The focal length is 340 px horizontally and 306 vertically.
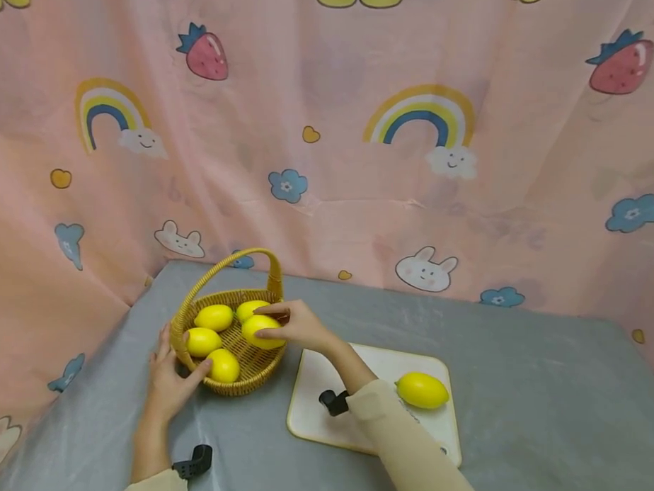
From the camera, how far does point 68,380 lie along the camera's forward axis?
53.3 centimetres

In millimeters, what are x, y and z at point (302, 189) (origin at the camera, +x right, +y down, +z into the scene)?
(-49, -123, 671)

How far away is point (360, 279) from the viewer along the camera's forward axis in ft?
2.63

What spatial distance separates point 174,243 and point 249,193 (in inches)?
10.30

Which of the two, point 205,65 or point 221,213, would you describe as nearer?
point 205,65

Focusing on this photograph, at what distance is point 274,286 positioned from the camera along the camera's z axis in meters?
0.66

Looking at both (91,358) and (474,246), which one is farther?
(474,246)

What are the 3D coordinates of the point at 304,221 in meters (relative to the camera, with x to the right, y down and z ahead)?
(-0.048, -0.056, 0.725)

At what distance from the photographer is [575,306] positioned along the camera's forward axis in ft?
2.48

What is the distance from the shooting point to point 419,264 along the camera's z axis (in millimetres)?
770

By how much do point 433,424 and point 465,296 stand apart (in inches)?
13.02

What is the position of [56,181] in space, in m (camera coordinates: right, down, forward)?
(-0.371, -0.098, 0.430)

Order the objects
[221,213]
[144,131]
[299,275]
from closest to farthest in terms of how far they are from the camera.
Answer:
1. [144,131]
2. [221,213]
3. [299,275]

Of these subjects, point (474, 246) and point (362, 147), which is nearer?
point (362, 147)

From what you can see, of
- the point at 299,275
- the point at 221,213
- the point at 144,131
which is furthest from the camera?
the point at 299,275

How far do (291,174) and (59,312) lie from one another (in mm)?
460

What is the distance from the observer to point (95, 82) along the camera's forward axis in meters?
0.53

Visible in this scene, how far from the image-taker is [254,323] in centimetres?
55.1

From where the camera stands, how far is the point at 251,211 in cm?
71.5

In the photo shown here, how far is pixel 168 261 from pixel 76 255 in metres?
0.34

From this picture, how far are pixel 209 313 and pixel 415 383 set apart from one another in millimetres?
389

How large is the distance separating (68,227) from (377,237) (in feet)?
1.86

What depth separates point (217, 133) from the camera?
61.4 cm
